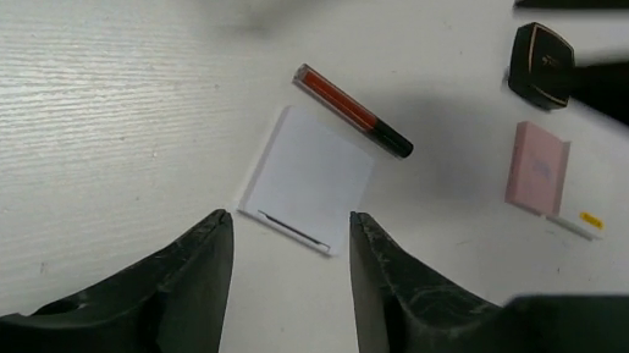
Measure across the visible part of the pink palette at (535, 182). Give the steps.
True size ≈ 7.7 cm
Edge pixels: (531, 212), (544, 130)
Size in the image = √((544 - 531)² + (212 - 130)²) = 83 px
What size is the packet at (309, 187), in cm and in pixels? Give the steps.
True size ≈ 7.6 cm
Edge pixels: (287, 234), (336, 132)
Size in the image = √((336 - 287)² + (234 - 132)²) = 113 px
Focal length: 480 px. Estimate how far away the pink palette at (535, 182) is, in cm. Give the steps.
Distance = focal length × true size / size in the image = 480 × 7.7 / 83 = 44.5 cm
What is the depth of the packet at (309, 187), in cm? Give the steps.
Distance = focal length × true size / size in the image = 480 × 7.6 / 113 = 32.3 cm
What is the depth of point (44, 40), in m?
0.25
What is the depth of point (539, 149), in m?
0.43
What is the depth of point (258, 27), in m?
0.31
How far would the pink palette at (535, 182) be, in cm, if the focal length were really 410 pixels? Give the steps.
Distance = focal length × true size / size in the image = 410 × 7.7 / 83 = 38.0 cm
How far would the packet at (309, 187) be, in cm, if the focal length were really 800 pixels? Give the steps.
Distance = focal length × true size / size in the image = 800 × 7.6 / 113 = 53.8 cm
